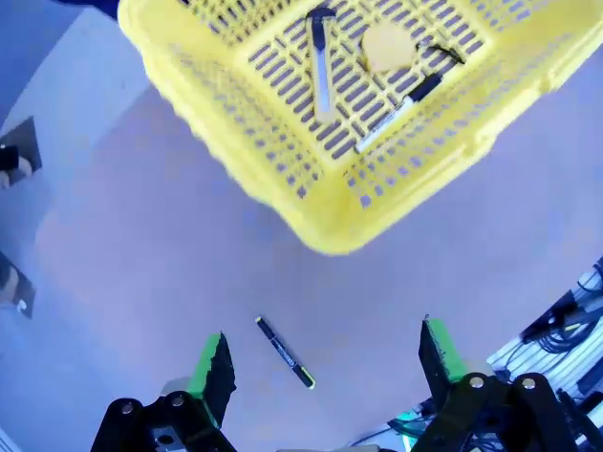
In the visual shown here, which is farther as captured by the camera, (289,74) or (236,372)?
(236,372)

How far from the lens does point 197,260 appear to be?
43.7 centimetres

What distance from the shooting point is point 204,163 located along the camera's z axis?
0.41m

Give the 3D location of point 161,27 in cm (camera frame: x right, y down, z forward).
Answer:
(-10.9, -15.5, 22.4)

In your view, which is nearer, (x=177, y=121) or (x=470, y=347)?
(x=177, y=121)

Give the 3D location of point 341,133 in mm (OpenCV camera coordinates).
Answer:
(46, -106, 385)

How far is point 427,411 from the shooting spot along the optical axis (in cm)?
61.0

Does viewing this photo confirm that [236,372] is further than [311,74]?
Yes

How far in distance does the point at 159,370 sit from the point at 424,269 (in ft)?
1.39

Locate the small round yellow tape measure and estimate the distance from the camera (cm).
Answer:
(389, 47), 33.8 cm

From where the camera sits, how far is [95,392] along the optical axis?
0.52m

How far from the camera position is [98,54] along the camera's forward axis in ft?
4.07

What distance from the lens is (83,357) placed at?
19.65 inches

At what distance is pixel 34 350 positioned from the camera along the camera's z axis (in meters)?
0.52

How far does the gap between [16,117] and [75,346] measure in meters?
1.59

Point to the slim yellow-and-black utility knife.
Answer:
(321, 62)

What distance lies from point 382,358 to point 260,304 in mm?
186

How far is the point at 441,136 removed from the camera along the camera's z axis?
243mm

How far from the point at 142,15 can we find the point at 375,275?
1.226ft
